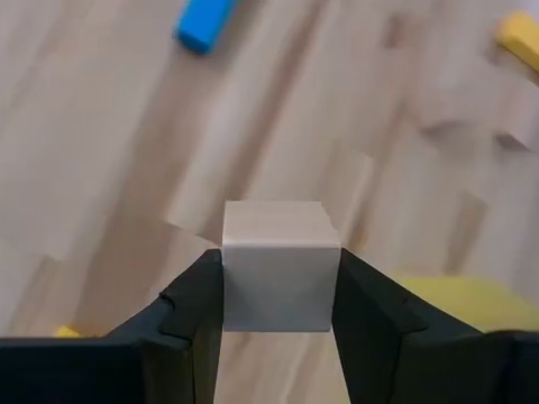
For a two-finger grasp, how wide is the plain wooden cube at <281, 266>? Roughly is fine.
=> 0.03 m.
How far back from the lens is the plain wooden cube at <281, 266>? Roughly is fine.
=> 0.10 m.
